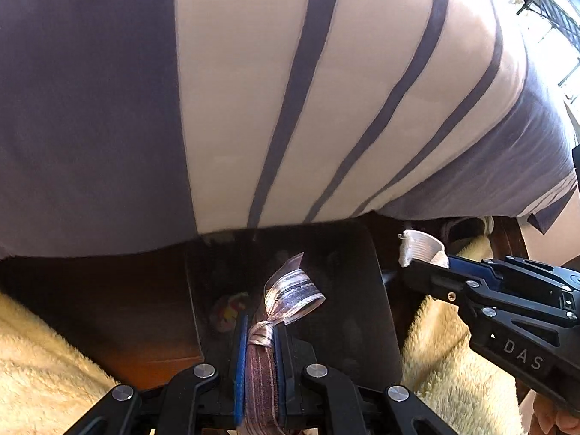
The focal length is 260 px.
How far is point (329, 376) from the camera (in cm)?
7.2
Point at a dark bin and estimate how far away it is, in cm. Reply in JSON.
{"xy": [346, 287], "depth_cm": 24.5}
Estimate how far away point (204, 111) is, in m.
0.095
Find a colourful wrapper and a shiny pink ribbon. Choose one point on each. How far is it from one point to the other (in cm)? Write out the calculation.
Colourful wrapper: at (228, 312), depth: about 21.2 cm
Shiny pink ribbon: at (291, 295), depth: about 12.7 cm
Gap across the image: about 4.9 cm
Depth gap = 21.2 - 12.7 = 8.5 cm
Total distance = sqrt(gap across the image^2 + depth gap^2) = sqrt(4.9^2 + 8.5^2) = 9.8 cm
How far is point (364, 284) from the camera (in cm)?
24.9
